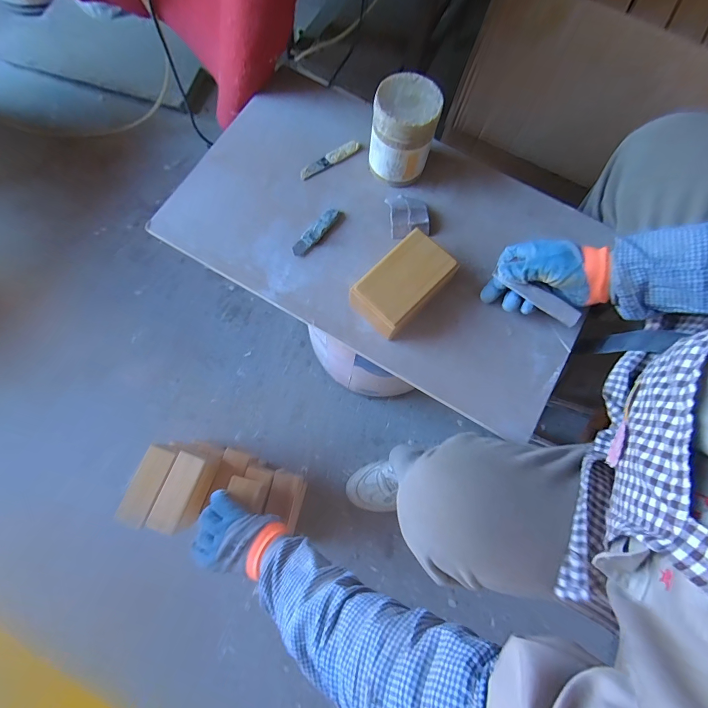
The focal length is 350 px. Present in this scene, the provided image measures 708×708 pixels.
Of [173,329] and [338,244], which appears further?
[173,329]

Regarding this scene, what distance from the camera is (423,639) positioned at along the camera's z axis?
0.280m

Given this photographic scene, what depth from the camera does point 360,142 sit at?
55.4 centimetres

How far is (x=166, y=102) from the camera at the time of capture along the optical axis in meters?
1.013

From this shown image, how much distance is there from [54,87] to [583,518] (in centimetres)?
163.4

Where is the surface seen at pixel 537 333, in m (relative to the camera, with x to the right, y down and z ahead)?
(0.249, -0.028, 0.487)

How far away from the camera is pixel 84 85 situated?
1061 millimetres

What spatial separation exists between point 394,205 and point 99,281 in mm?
819

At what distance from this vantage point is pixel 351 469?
2.589ft

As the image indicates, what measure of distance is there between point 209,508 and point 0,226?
3.336 ft

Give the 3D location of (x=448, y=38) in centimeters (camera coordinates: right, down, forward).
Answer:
(28.2, -94.3, 109.9)

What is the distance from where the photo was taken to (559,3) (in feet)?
1.572

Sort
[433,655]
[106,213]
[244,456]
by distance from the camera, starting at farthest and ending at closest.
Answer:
1. [106,213]
2. [244,456]
3. [433,655]

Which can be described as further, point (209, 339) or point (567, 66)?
point (209, 339)

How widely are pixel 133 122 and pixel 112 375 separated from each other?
0.743 meters

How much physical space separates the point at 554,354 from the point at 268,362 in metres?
0.602

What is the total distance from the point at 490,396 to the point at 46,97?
1497 millimetres

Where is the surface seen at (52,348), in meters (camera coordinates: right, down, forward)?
(-0.751, -0.013, 0.858)

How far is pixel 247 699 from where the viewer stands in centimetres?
67.3

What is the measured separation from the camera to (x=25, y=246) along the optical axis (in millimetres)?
939

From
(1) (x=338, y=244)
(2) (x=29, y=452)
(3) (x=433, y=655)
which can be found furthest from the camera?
(2) (x=29, y=452)

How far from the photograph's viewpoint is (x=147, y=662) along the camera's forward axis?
2.305 feet

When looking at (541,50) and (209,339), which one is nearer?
(541,50)
